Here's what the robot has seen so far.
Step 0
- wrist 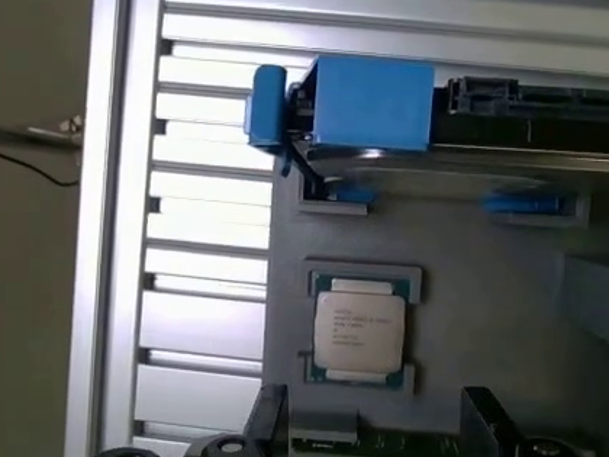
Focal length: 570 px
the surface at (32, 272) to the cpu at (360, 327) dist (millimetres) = 1089
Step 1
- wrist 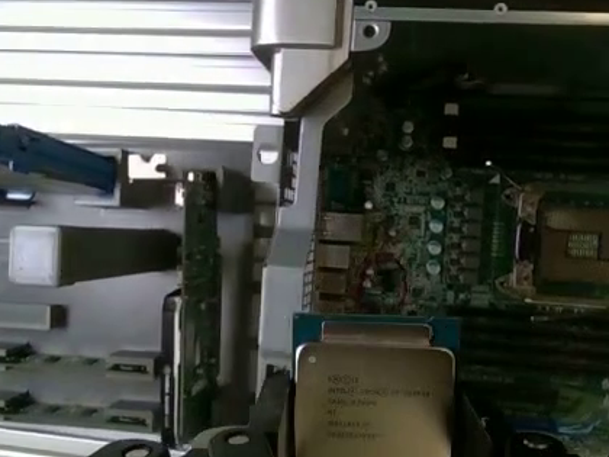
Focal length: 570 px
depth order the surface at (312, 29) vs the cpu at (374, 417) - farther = surface at (312, 29)
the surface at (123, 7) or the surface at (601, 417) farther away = surface at (123, 7)
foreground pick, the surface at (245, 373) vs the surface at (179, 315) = surface at (179, 315)
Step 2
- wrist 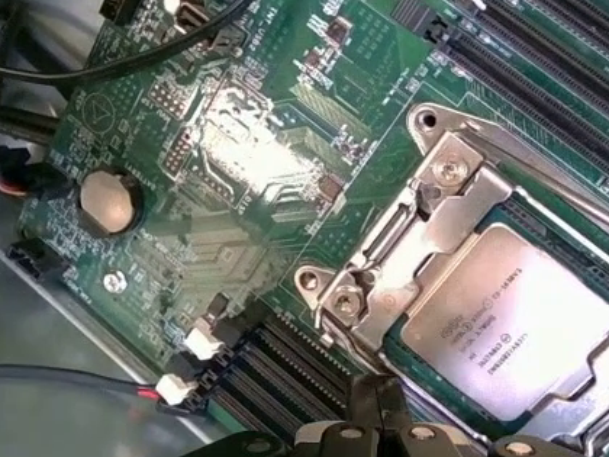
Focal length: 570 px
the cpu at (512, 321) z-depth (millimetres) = 141
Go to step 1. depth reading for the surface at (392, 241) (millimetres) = 372
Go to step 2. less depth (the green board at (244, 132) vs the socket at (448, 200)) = socket
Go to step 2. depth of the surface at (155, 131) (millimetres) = 177
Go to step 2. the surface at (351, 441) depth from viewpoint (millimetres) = 108
